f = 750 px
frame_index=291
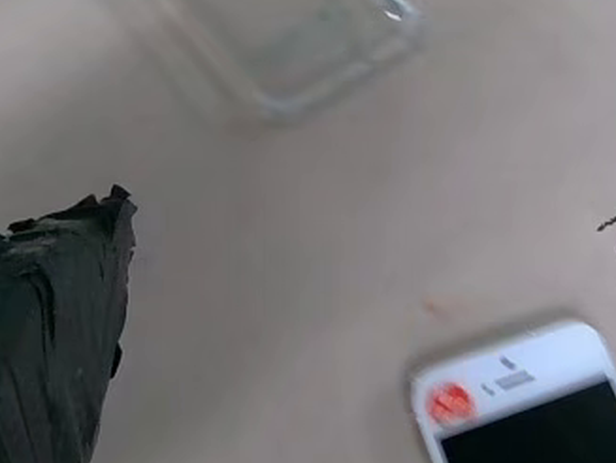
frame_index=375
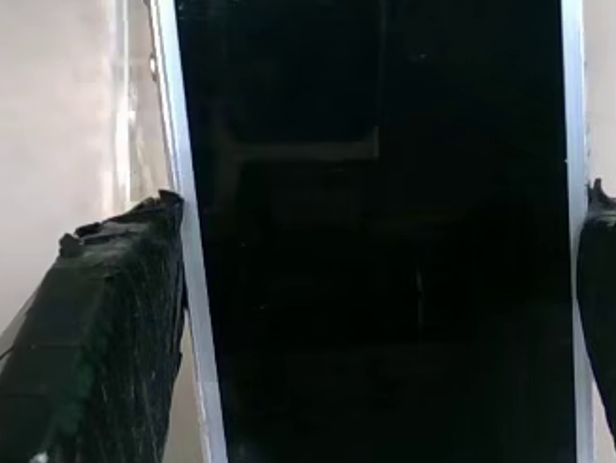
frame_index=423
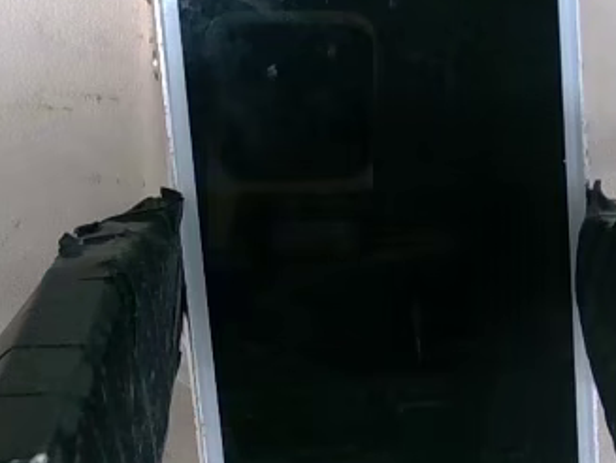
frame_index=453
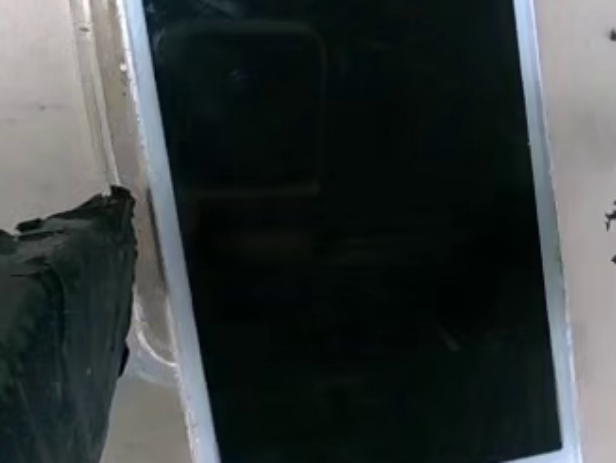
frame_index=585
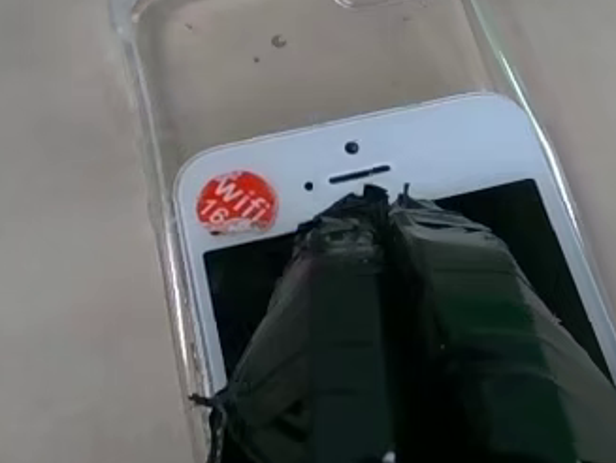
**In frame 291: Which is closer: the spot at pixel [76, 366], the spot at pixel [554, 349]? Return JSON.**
{"value": "spot at pixel [76, 366]"}

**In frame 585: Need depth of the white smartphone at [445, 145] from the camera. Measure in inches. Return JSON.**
{"value_in": 4.3}

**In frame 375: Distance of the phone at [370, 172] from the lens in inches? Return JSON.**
{"value_in": 3.7}

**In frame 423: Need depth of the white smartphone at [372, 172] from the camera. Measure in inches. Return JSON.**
{"value_in": 3.7}

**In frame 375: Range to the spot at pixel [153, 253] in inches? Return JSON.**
{"value_in": 3.3}

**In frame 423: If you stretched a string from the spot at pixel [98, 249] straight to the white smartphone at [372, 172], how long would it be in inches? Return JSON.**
{"value_in": 1.4}

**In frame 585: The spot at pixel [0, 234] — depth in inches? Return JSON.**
{"value_in": 4.2}

